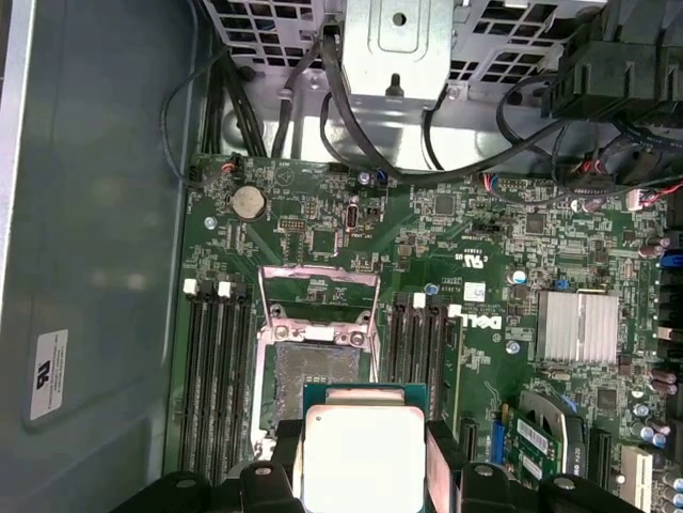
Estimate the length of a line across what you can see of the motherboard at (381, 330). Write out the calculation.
True size ≈ 29.9 cm
Edge pixels: (176, 315), (655, 350)
Apparent size = √((655 − 176)² + (350 − 315)²) = 480 px
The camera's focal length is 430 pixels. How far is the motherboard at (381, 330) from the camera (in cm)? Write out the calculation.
Depth = focal length × true size ÷ apparent size = 430 × 29.9 ÷ 480 = 26.8 cm
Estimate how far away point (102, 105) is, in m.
0.164
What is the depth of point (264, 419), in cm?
26.0
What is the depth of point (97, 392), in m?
0.187
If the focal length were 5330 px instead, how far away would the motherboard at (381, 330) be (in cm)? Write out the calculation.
Depth = focal length × true size ÷ apparent size = 5330 × 29.9 ÷ 480 = 332.0 cm
